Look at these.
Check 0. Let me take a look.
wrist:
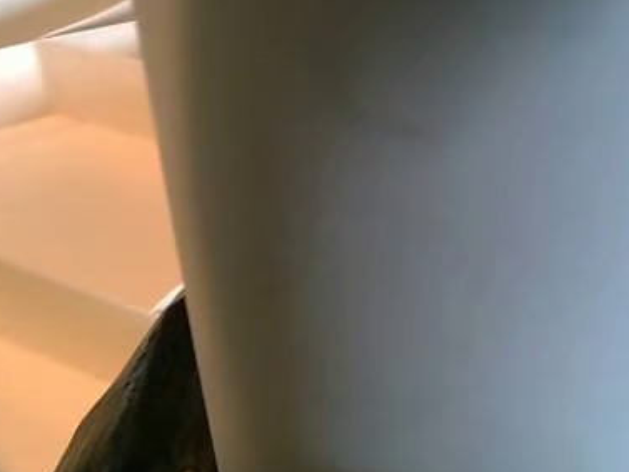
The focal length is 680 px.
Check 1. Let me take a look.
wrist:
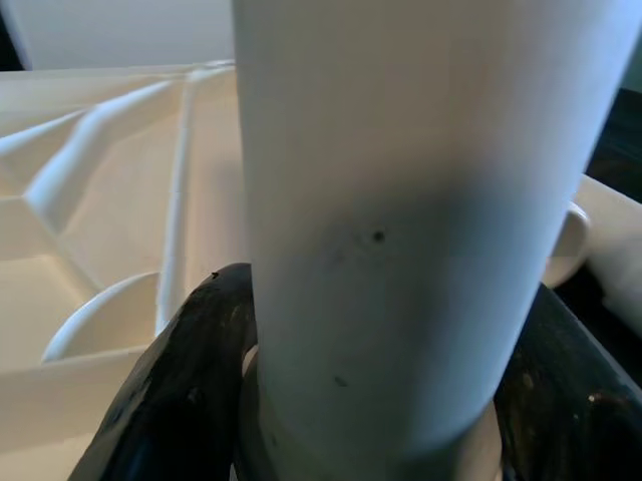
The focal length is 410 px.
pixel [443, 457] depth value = 2.4 inches.
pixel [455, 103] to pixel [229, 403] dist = 2.1 inches.
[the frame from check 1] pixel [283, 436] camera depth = 2.5 inches.
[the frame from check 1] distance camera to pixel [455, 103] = 1.8 inches.
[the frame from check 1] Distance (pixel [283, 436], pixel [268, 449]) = 0.2 inches.
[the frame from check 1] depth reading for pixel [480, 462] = 2.5 inches.
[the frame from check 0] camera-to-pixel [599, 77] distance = 1.8 inches.
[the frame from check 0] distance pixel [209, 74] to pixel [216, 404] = 1.1 inches.
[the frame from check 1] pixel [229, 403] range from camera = 2.5 inches.
